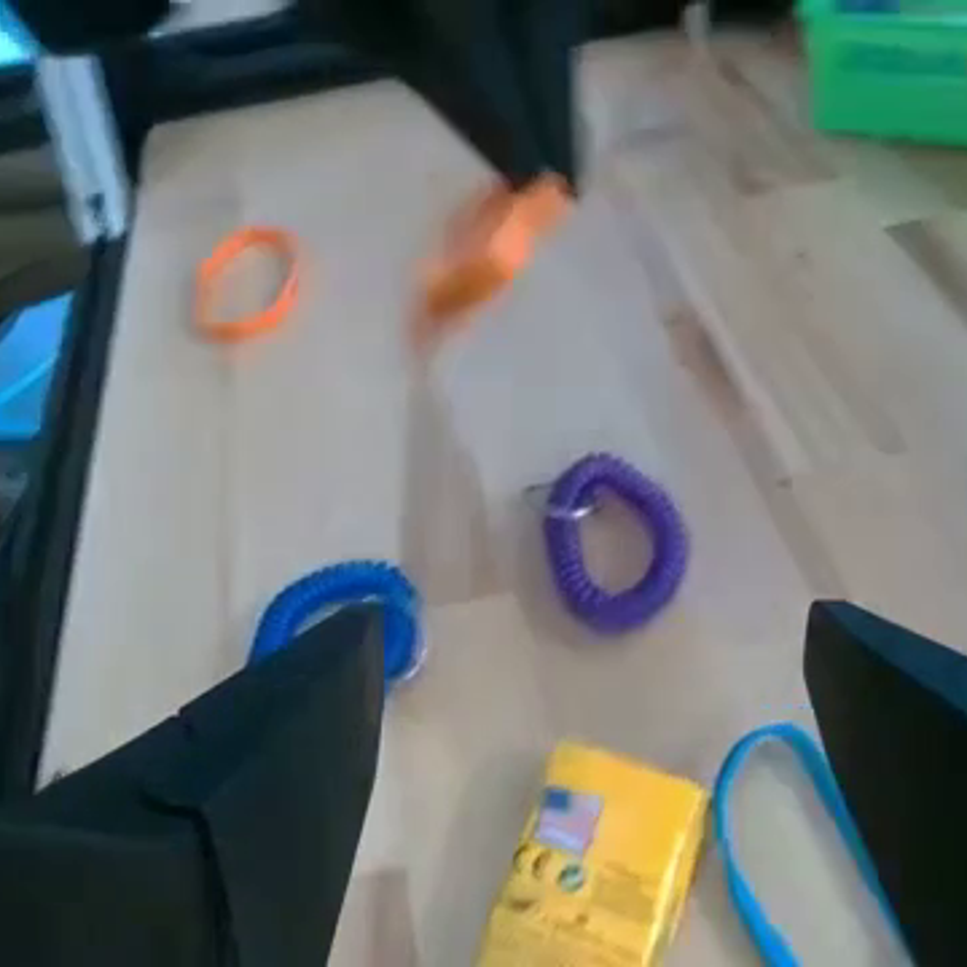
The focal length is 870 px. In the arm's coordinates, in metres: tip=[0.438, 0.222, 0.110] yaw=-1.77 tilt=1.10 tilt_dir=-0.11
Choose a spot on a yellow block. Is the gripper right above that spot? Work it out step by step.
Yellow block: at (592, 847)
Where the gripper would land: (662, 892)
Error right in the image ≈ -0.014 m
Error up in the image ≈ 0.010 m
Image right, in the arm's axes = (cos(yaw), sin(yaw)) = (cos(-1.77), sin(-1.77)) = (-0.198, -0.980)
Image up, in the arm's axes = (-sin(yaw), cos(yaw)) = (0.980, -0.198)
Move = error right × image right + error up × image up = -0.014 × (-0.198, -0.980) + 0.010 × (0.980, -0.198) = (0.013, 0.012) m
New position = tip + move = (0.438, 0.222) + (0.013, 0.012) = (0.451, 0.234) m
Distance to move = √(0.013² + 0.012²) = 0.018 m
Lined up (within 0.02 m)? 0.018 < 0.02, so yes
